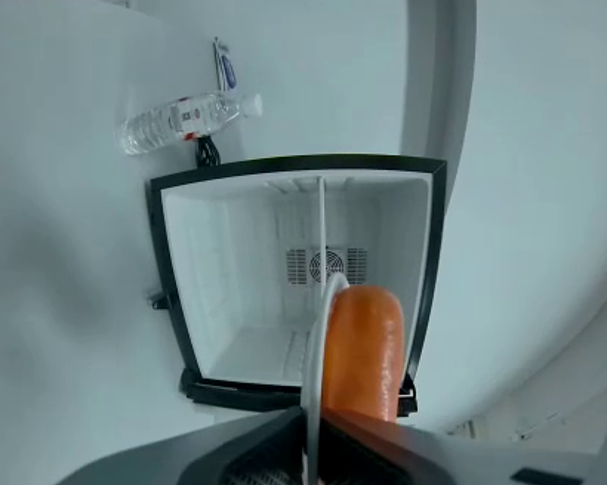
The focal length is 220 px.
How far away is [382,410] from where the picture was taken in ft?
0.33

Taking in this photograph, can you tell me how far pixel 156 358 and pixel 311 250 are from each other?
0.41 meters

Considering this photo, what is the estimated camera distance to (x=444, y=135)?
0.80 meters

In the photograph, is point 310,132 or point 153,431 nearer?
point 153,431

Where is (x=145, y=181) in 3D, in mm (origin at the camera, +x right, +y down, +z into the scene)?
(-279, -123, 364)

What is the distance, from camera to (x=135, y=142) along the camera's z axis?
1.030 feet

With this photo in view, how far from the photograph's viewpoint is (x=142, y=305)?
32.8 centimetres

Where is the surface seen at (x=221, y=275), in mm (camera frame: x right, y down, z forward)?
(-202, 76, 527)

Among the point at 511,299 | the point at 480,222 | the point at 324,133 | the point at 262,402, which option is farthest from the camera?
the point at 511,299

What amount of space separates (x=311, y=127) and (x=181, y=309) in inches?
27.40

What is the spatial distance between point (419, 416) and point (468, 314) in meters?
1.77

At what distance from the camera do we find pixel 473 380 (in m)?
1.44

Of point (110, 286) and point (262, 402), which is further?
point (262, 402)

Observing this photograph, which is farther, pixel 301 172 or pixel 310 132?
pixel 310 132

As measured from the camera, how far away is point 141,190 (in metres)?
0.35

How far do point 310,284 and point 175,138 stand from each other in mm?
428

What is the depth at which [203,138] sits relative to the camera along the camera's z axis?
51.9 cm

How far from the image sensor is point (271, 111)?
76.0 centimetres

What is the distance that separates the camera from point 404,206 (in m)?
0.39

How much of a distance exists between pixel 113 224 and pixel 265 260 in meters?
0.35

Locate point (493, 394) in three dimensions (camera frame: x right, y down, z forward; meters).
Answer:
(2.055, 1.476, 1.559)

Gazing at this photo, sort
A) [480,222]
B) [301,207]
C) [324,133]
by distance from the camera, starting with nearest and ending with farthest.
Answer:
[301,207], [324,133], [480,222]

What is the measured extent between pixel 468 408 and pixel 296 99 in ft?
10.49
